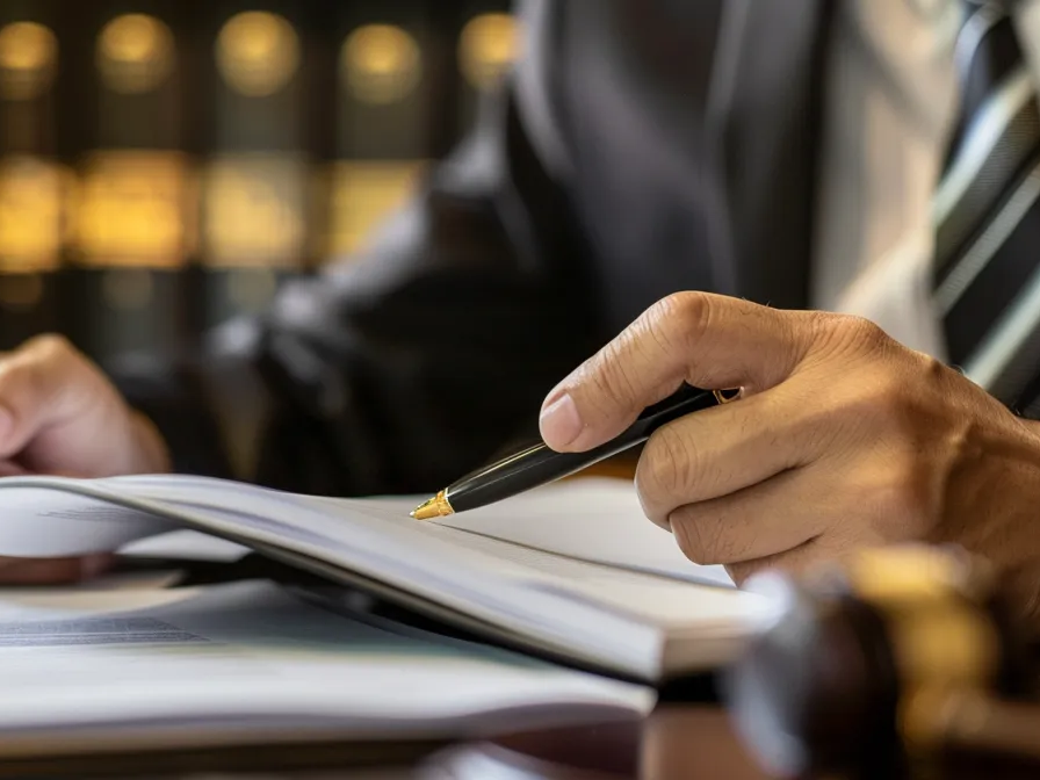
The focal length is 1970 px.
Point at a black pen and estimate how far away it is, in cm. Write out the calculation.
Location: (558, 464)
Endpoints: (409, 514), (729, 394)
Span in the image = sqrt((729 - 409)^2 + (514 - 394)^2) = 342 px
Actual span: about 8.7 cm
Distance from the camera = focal length * actual span / span in the image = 1970 * 8.7 / 342 = 50.1 cm
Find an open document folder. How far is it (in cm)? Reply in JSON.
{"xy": [380, 549], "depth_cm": 43.9}
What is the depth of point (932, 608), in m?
0.33
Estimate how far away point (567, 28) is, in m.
1.13
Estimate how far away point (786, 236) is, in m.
0.90
